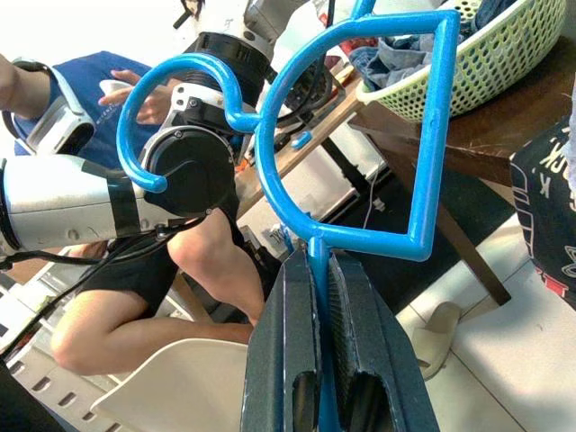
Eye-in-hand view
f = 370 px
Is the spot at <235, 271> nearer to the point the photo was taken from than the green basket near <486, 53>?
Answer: Nope.
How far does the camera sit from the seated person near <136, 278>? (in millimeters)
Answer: Around 895 millimeters.
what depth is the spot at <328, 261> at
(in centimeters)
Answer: The camera is 9.9 centimeters from the spot at <328, 261>.
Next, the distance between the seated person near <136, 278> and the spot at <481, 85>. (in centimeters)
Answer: They're about 83.0 centimeters apart.
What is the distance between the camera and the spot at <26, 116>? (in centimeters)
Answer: 92.0 centimeters or so.
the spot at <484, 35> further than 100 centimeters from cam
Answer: Nope.
